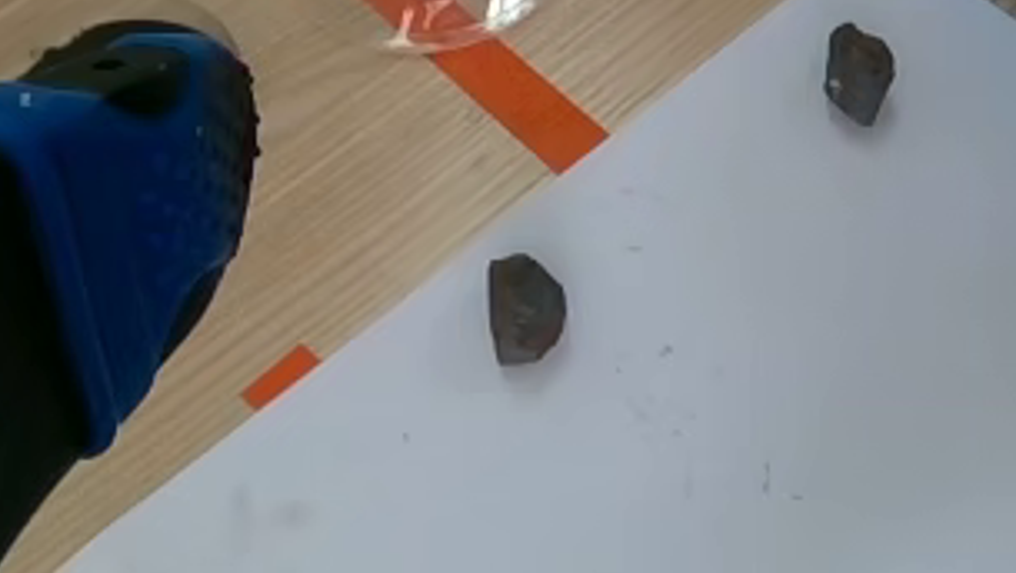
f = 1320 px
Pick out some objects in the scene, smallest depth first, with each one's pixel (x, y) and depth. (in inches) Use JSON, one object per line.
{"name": "dark gray stone", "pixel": [527, 304], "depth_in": 12.8}
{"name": "dark gray stone", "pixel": [861, 68], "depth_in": 14.4}

